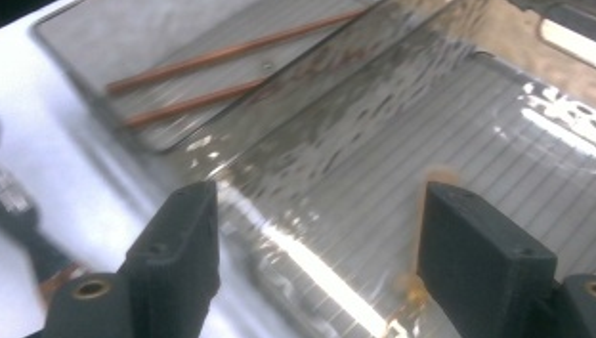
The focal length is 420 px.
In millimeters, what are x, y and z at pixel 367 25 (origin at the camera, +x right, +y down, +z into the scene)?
(43, -88, 261)

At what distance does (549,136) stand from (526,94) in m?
0.039

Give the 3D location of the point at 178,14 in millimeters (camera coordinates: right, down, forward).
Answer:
(-97, -126, 338)

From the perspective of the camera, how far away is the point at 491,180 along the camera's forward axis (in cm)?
26.9

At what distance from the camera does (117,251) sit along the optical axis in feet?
0.830

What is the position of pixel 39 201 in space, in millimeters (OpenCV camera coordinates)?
(-177, 22, 276)

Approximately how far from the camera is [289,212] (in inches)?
10.26

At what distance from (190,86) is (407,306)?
22.6 cm

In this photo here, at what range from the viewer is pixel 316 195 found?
0.268m

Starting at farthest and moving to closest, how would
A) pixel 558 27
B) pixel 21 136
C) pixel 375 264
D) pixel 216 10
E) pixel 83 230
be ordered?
1. pixel 216 10
2. pixel 21 136
3. pixel 558 27
4. pixel 83 230
5. pixel 375 264

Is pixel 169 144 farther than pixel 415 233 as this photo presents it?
Yes

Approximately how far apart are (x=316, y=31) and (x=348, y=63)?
10.7 cm

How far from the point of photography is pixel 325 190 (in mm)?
270

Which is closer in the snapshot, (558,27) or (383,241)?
(383,241)

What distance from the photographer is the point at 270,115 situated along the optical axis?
9.29 inches

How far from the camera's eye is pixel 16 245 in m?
0.257

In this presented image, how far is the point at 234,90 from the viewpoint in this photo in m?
0.316

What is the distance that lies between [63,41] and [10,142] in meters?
0.091

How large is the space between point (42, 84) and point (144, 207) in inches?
6.38

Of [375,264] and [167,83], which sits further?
[167,83]

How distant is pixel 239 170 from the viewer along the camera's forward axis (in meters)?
0.202

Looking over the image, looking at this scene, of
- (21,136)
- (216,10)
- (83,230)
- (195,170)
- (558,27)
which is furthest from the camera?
(216,10)

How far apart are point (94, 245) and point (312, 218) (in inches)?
5.46
